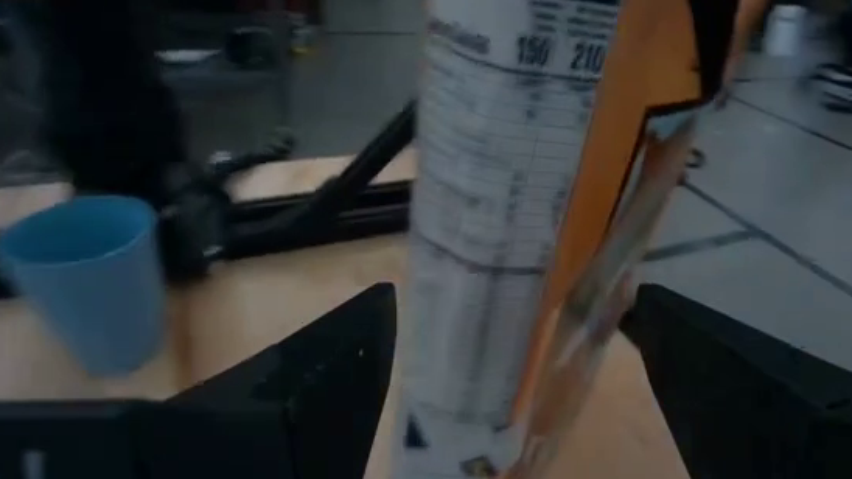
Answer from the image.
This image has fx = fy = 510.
Straight-line range from the fingertips to the small blue cup located at (89, 280): 30.5 cm.
